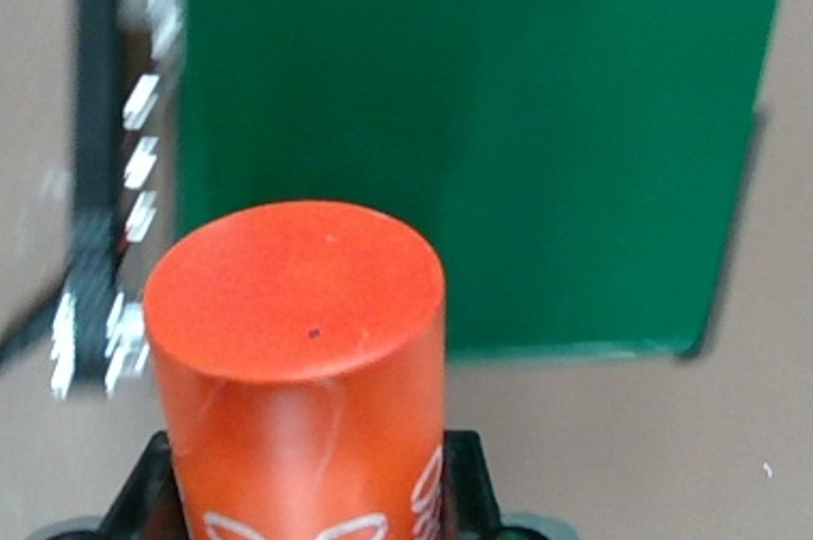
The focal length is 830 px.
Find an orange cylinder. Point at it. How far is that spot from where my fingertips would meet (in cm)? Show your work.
Where the fingertips would meet: at (317, 475), depth ≈ 16.4 cm
Orange cylinder: at (292, 313), depth ≈ 12.2 cm
Ahead = object depth - fingertip depth = 12.2 - 16.4 = -4.2 cm
Right of the fingertips ≈ -0.1 cm
Down from the fingertips ≈ -4.0 cm
Total distance = √(ahead² + right² + down²) = √((-4.2)² + (-0.1)² + (-4.0)²) = 5.8 cm
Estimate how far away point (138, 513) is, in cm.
12.9
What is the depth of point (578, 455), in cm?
33.2
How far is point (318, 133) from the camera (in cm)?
19.6
